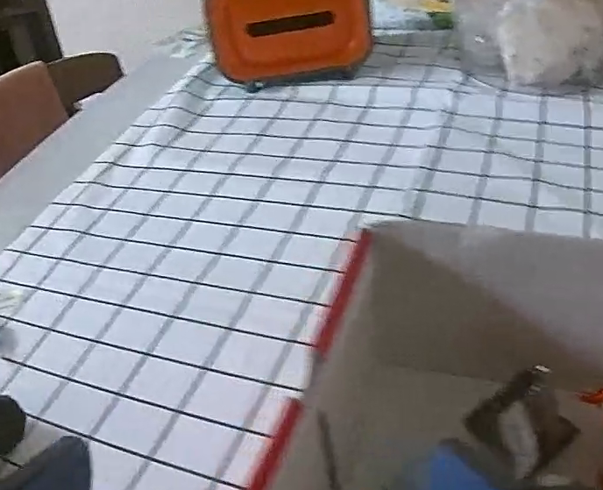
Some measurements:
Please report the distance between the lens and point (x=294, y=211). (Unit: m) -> 0.565 m
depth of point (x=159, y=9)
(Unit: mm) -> 1258 mm
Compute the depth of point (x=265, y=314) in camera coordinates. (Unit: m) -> 0.467 m
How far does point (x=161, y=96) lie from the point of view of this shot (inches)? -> 32.0 in
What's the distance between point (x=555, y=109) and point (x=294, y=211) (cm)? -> 31.5 cm
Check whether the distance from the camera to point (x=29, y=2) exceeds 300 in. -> no
